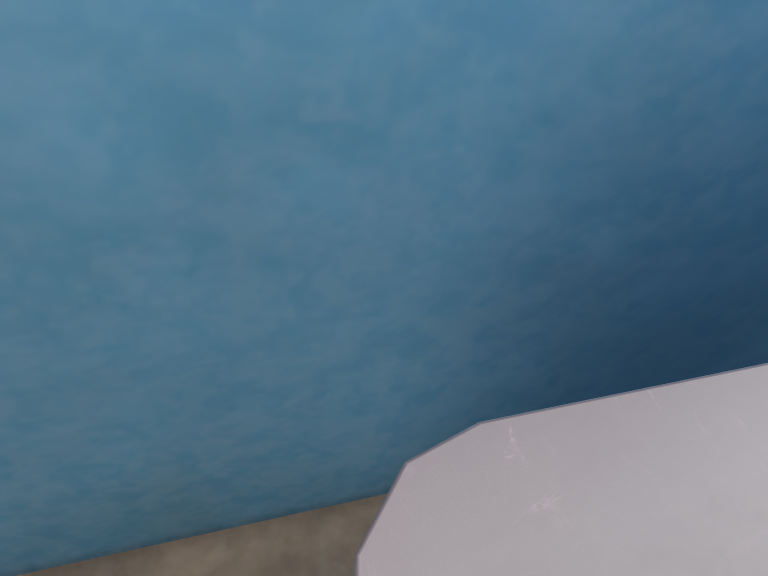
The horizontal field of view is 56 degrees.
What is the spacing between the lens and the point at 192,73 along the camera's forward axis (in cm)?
59.3

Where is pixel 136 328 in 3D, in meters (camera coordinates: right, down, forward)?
(-0.285, 0.047, 0.826)

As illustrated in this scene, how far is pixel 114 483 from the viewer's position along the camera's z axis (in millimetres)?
1095

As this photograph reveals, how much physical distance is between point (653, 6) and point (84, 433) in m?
0.851

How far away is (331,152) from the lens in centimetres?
69.7

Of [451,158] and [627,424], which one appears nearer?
[627,424]

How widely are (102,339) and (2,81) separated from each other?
0.348 m

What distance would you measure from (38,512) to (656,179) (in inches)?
39.77

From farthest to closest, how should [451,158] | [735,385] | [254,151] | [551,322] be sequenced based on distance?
1. [551,322]
2. [451,158]
3. [254,151]
4. [735,385]

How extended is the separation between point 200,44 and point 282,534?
39.65 inches

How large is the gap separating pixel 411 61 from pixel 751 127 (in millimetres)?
442

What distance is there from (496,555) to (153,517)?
1.064 metres

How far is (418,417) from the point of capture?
1184 millimetres

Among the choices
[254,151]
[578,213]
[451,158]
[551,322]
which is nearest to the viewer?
[254,151]

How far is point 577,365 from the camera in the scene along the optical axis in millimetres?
1185

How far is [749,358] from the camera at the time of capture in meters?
1.343

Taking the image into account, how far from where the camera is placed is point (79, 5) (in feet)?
1.729

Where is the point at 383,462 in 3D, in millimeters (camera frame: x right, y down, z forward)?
(-1, 312, 1286)

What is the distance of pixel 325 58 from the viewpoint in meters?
0.614

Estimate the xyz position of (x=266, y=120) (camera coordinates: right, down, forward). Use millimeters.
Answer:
(-106, -151, 648)

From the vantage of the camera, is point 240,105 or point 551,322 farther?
point 551,322

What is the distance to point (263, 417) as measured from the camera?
1.056 meters

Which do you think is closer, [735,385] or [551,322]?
[735,385]
